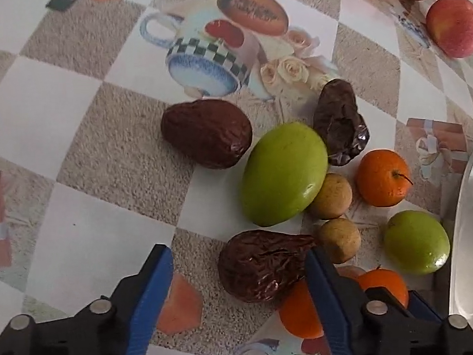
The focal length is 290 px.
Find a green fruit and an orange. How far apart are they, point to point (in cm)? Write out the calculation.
Green fruit: pixel (285, 170), depth ≈ 13.2 cm
Orange: pixel (298, 315), depth ≈ 12.4 cm
Difference across the image ≈ 6.9 cm
Depth difference = 13.2 - 12.4 = 0.8 cm
Straight-line distance = √(difference across the image² + depth difference²) = √(6.9² + 0.8²) = 6.9 cm
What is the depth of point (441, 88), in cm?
23.3
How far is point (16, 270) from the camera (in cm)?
11.1
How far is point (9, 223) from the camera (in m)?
0.12
